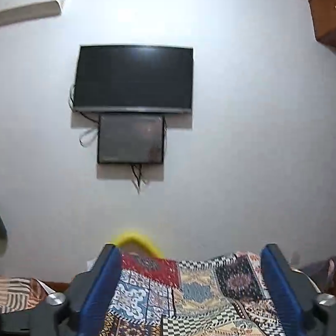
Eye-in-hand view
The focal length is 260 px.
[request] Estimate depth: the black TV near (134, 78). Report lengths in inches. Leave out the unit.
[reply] 56.3
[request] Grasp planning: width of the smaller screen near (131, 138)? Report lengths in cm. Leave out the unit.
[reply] 39.8
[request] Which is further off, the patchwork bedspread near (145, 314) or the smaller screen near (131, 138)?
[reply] smaller screen
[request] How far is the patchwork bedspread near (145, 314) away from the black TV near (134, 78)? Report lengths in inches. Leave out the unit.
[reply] 51.0
